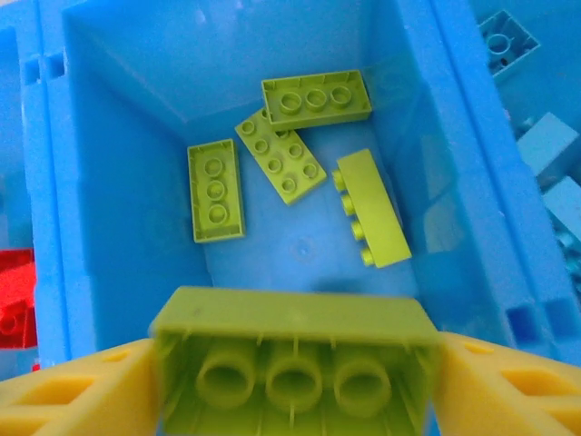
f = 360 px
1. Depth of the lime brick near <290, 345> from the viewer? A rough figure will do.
About 3 inches.
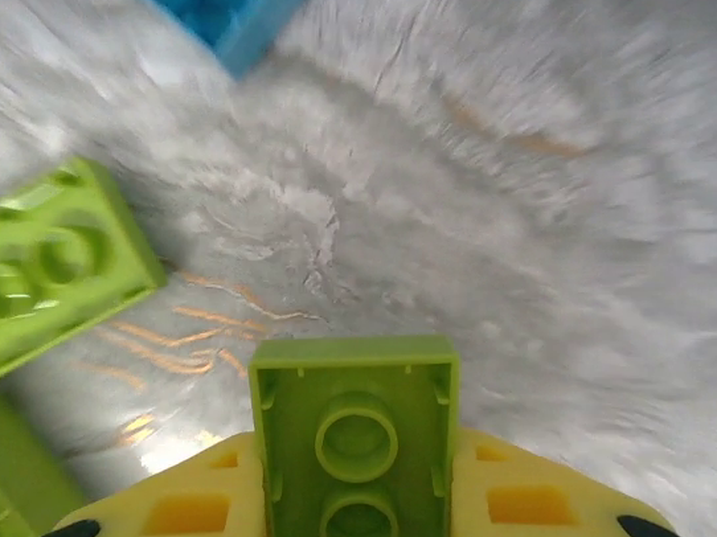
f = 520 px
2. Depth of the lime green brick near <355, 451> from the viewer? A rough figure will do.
About 3 inches.
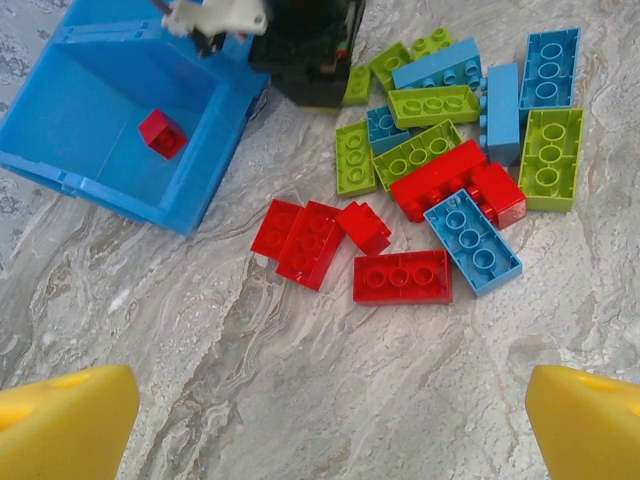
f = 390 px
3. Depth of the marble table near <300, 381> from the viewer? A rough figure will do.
About 11 inches.
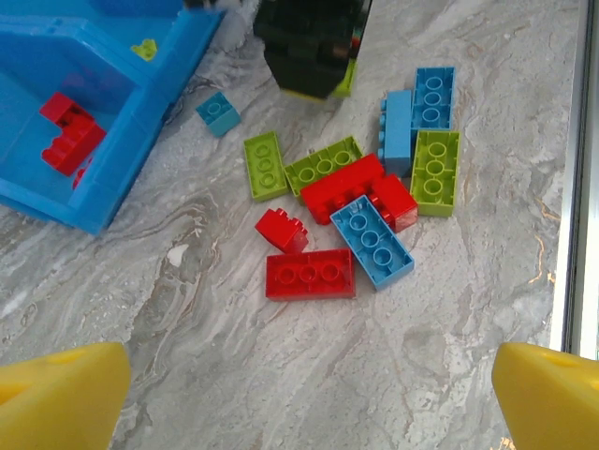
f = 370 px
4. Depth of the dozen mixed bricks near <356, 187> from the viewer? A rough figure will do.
About 11 inches.
